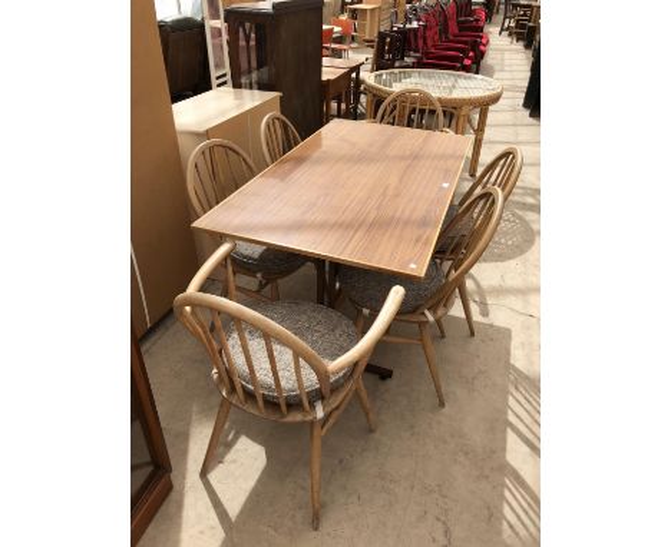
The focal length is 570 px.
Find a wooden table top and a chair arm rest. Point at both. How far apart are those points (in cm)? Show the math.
Wooden table top: pixel (350, 196), depth ≈ 208.8 cm
Chair arm rest: pixel (372, 332), depth ≈ 147.1 cm
Difference across the image ≈ 43.4 cm
Depth difference = 208.8 − 147.1 = 61.7 cm
Straight-line distance = √(difference across the image² + depth difference²) = √(43.4² + 61.7²) = 75.4 cm
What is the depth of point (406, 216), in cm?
197.0
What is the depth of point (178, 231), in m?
2.552
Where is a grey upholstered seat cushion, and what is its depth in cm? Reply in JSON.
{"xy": [306, 328], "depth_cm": 186.8}
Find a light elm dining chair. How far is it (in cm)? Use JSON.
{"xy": [280, 360], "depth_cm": 174.5}
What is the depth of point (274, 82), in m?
3.332
